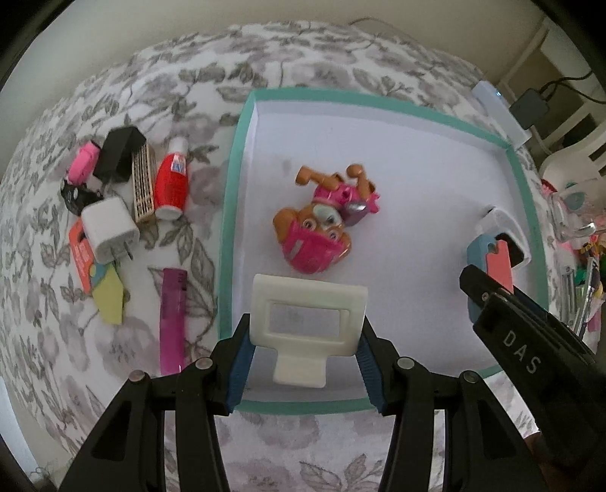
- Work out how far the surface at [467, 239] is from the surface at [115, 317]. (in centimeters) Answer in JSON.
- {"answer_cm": 29.9}
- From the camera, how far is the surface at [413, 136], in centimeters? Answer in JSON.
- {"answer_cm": 18.2}
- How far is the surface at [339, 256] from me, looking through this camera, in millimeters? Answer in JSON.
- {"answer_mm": 128}
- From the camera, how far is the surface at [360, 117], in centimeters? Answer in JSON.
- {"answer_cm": 18.0}
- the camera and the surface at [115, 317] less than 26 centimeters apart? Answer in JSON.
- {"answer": true}
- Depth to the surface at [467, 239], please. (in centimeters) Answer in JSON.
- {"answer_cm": 16.6}
